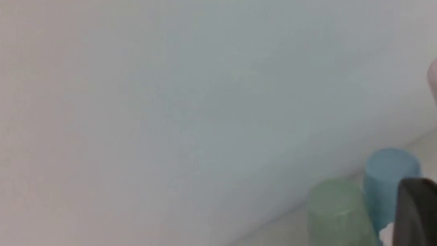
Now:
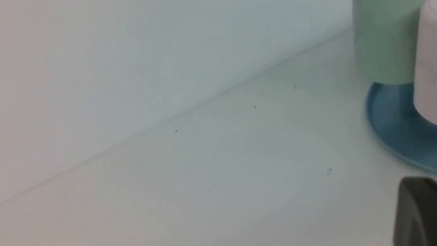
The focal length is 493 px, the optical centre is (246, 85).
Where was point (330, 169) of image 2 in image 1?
out of view
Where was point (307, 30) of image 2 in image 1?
[263, 211]
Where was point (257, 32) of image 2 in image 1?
[220, 217]
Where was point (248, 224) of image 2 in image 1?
out of view
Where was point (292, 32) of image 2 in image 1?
[250, 213]
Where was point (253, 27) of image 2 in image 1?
[216, 214]
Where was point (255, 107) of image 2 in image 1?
out of view
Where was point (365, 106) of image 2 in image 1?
out of view
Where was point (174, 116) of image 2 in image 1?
out of view
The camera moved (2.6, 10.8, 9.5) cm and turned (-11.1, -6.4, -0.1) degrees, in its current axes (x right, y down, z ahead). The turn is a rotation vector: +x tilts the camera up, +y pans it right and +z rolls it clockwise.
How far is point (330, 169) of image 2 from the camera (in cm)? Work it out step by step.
Same point in image 1: out of view, so can't triangulate
Depth by eye ≈ 46.2 cm
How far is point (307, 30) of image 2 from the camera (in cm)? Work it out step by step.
Same point in image 1: (263, 211)
Lens distortion: small
With the camera's turn undone = (263, 211) rotated by (11.1, 6.4, 0.1) degrees = (317, 114)
Disparity in y = 114 - 30 = 84 px
Pixels from centre = 114 - 85 = 29 px
Depth = (focal length × move down - pixels from centre × move ahead) / disparity = (493 × 10.8 - 29 × 9.5) / 84 = (5324.4 - 275.5) / 84 = 5048.9 / 84 = 60.1 cm
